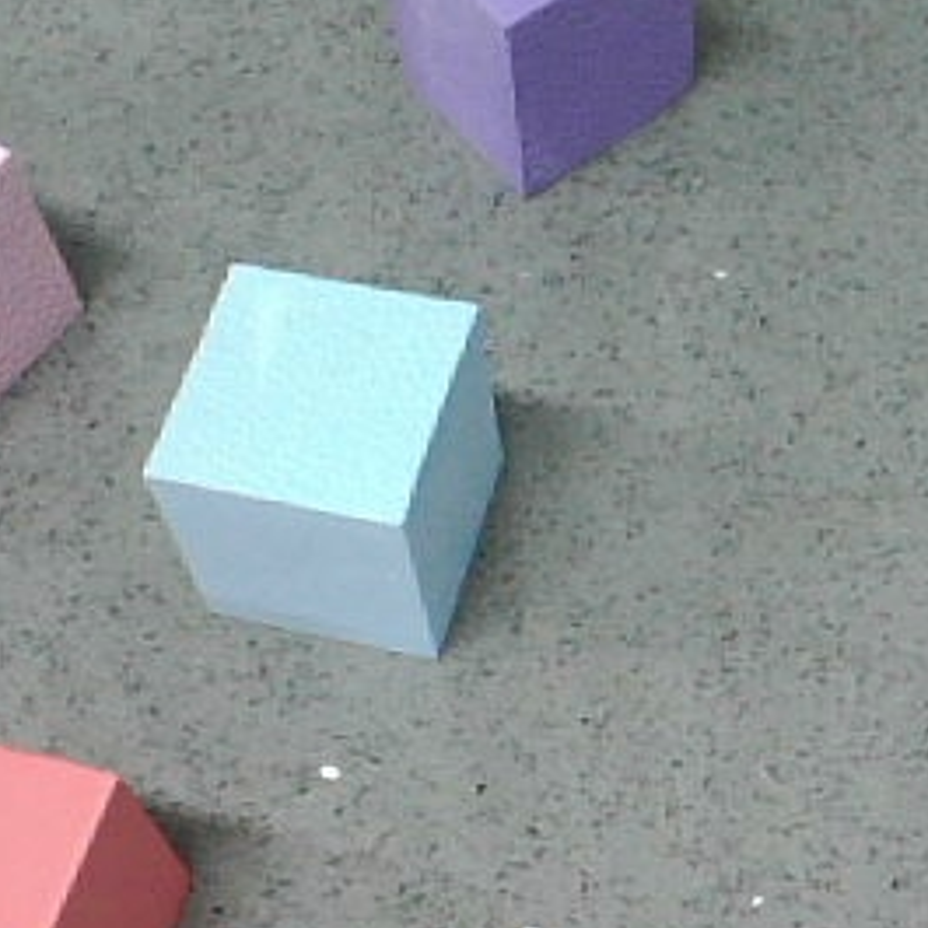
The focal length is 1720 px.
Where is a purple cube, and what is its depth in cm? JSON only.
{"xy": [541, 19], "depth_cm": 43.0}
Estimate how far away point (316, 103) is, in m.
0.50
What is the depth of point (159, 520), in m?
0.44
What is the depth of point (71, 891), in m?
0.34
